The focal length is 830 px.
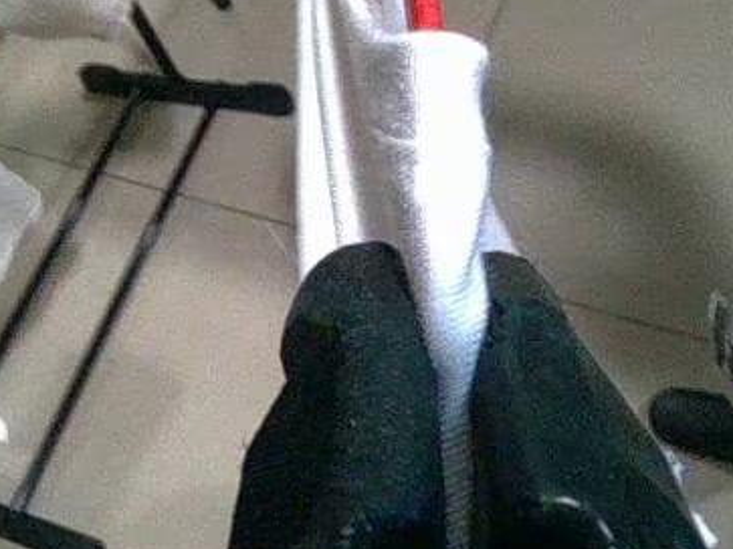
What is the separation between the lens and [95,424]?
3.271ft

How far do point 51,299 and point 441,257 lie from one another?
1102 mm

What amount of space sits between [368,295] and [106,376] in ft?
3.312

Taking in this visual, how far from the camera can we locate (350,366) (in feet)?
0.224

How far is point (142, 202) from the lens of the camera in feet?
3.708

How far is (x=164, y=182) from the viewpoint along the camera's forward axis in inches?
44.91

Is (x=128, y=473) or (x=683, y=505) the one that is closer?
(x=683, y=505)

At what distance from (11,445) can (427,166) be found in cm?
105.4

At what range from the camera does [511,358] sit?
69 mm

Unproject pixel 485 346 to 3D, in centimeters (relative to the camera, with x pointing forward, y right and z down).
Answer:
(7.2, 1.0, 0.6)

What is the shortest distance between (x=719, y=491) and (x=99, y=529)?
0.671 metres

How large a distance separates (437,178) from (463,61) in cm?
1.2

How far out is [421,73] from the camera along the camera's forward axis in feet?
0.255

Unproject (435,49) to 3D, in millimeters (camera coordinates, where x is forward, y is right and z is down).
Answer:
(78, 7, -22)

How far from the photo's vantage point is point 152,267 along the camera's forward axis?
107.9 cm

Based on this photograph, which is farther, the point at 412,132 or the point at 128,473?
the point at 128,473

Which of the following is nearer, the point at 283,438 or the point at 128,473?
the point at 283,438

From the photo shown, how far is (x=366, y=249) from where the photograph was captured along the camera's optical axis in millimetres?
82

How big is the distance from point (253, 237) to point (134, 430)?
28.1 cm

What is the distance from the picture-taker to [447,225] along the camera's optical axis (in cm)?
7.4

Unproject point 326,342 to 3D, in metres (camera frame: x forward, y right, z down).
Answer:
(0.071, -0.004, 0.006)
